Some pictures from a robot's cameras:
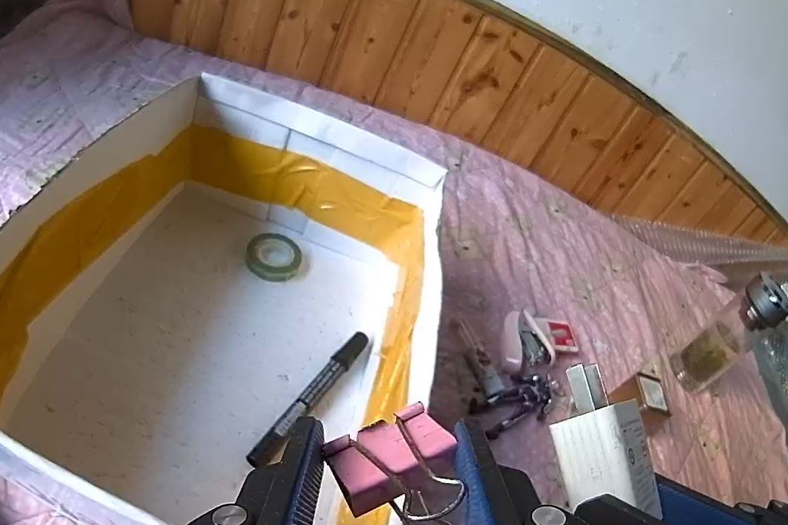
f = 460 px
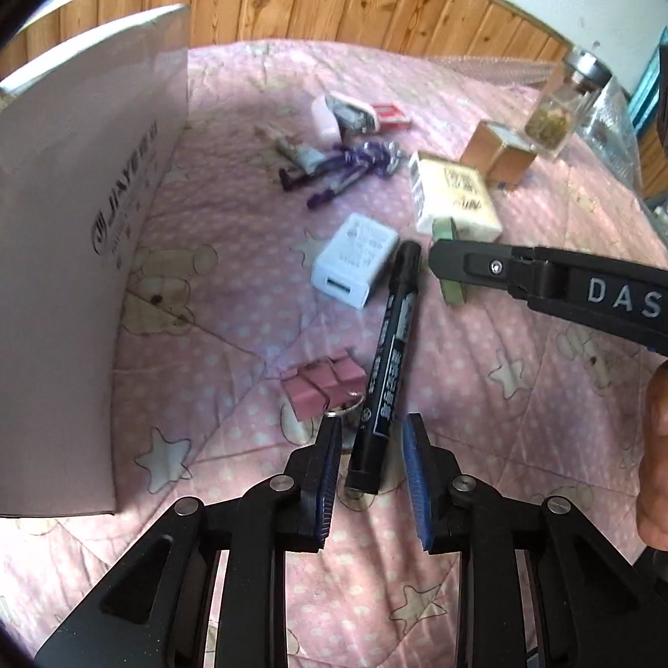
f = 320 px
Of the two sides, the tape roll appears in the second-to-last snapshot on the left.
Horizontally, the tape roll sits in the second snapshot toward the right.
